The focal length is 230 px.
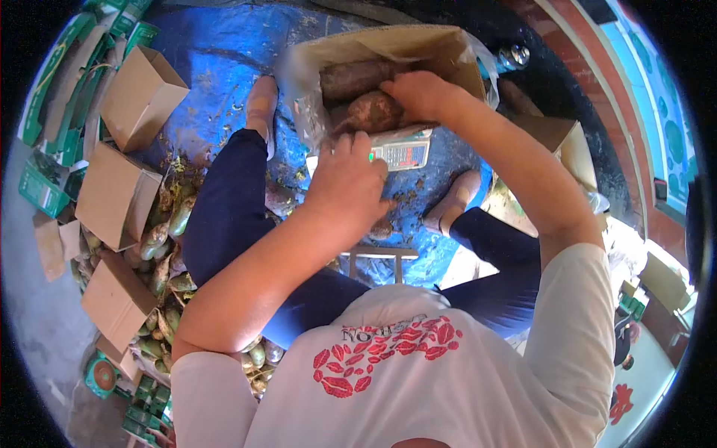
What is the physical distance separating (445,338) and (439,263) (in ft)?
1.89

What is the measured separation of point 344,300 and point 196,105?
0.68 meters

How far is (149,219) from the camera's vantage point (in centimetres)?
50.9

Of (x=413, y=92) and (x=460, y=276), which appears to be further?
(x=460, y=276)

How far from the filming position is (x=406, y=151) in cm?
56.3

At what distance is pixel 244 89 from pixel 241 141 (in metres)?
0.27

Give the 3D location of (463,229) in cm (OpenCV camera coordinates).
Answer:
(29.3, -0.8, 56.2)

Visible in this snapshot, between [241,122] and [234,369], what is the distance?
0.60 meters

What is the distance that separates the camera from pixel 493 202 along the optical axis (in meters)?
0.65

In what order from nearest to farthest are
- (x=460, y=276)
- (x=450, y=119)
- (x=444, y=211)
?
(x=450, y=119) < (x=444, y=211) < (x=460, y=276)

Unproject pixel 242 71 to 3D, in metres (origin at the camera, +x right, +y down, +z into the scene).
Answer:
(-0.308, -0.448, 0.469)

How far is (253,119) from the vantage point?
0.48 metres

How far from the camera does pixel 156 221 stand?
528 mm

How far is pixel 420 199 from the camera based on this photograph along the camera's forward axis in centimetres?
67.3

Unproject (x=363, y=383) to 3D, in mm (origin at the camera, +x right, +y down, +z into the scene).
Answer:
(11, 149, 193)

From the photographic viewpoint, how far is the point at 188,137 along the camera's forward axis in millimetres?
523

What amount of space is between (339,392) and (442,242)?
64.0 centimetres

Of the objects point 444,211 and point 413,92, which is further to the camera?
point 444,211

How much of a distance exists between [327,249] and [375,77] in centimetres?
31.7

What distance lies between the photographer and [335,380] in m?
0.19

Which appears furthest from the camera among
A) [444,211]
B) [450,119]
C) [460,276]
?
[460,276]

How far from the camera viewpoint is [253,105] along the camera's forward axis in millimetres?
483
